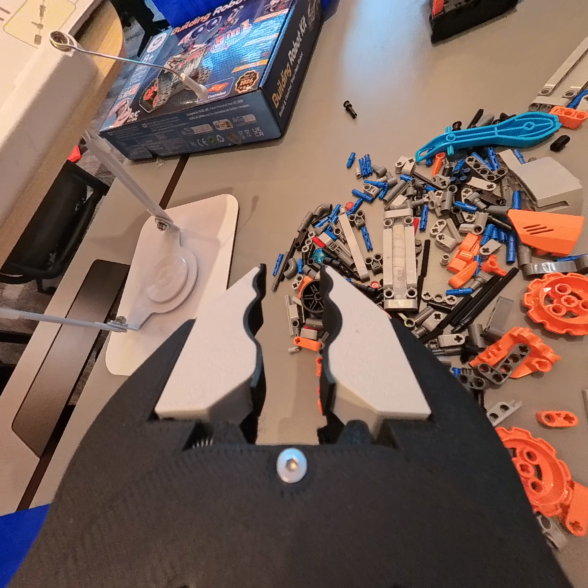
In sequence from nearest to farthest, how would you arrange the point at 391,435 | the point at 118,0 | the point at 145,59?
1. the point at 391,435
2. the point at 145,59
3. the point at 118,0

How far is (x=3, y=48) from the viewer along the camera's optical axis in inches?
5.79

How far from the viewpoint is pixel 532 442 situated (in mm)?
137

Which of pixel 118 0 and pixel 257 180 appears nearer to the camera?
pixel 257 180

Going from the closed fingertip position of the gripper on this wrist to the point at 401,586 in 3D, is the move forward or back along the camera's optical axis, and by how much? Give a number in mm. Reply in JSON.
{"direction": "back", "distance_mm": 115}

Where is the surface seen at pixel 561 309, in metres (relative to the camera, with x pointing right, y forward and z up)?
(0.166, 0.153, -0.010)

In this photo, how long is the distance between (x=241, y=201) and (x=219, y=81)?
0.479ft

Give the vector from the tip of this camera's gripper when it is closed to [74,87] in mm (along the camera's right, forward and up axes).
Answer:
(-141, 7, 117)

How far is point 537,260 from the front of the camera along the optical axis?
0.17m

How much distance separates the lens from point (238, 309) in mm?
98

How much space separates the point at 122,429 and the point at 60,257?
1.34 meters

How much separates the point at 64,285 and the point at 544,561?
1.816ft

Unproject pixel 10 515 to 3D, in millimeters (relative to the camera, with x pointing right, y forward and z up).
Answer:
(-259, 226, -203)

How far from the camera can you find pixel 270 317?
240mm

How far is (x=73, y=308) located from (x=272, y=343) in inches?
13.49

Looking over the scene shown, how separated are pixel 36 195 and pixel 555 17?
1.477 feet

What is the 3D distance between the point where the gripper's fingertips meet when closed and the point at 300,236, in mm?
104

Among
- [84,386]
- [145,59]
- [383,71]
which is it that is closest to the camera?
[383,71]

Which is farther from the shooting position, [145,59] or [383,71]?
[145,59]

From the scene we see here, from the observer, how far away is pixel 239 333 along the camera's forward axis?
86 millimetres

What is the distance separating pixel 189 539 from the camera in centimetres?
4.0

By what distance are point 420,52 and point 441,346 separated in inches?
12.68

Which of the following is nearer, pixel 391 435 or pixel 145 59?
pixel 391 435

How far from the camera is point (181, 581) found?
3.7cm

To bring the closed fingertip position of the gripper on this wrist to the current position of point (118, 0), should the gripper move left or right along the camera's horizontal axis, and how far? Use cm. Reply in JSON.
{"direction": "left", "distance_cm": 124.2}

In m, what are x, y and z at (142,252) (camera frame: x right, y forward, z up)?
(-0.211, 0.343, 0.057)

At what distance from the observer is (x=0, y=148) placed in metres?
0.13
